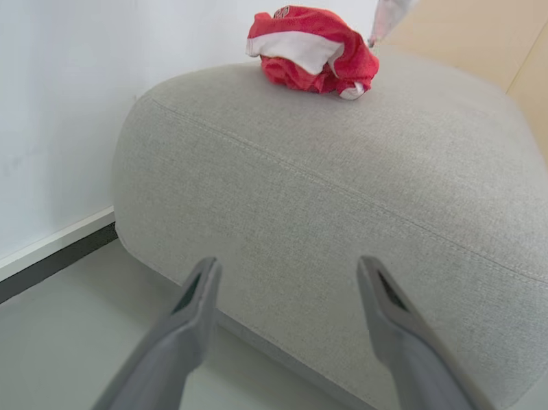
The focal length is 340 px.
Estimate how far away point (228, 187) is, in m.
0.349
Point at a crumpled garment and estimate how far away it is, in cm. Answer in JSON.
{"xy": [315, 47], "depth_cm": 35.1}
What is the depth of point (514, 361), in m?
0.301
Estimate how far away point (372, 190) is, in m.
0.318
